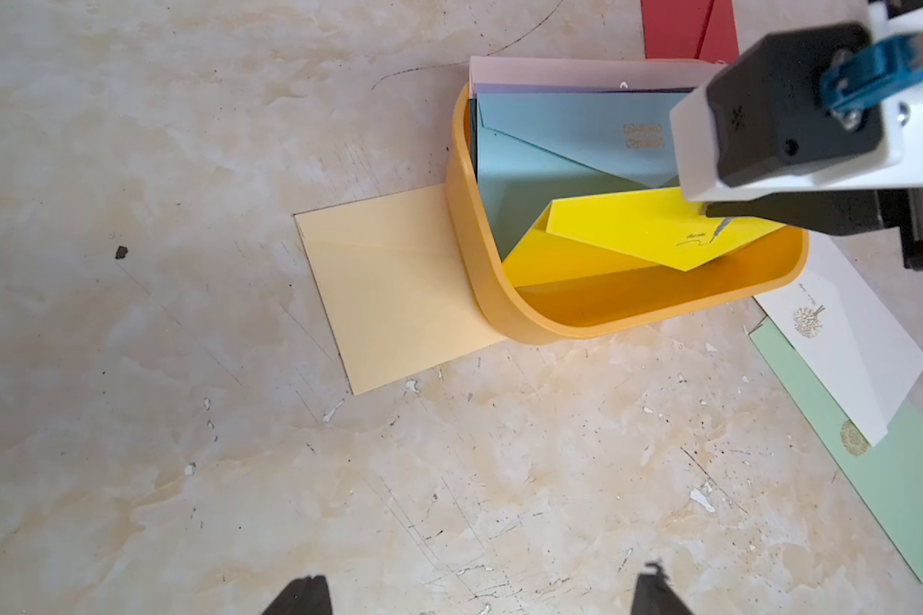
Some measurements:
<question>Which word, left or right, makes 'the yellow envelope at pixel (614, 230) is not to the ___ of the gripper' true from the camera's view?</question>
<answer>Left.</answer>
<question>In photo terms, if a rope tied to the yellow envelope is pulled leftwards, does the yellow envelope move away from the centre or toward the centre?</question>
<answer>Toward the centre.</answer>
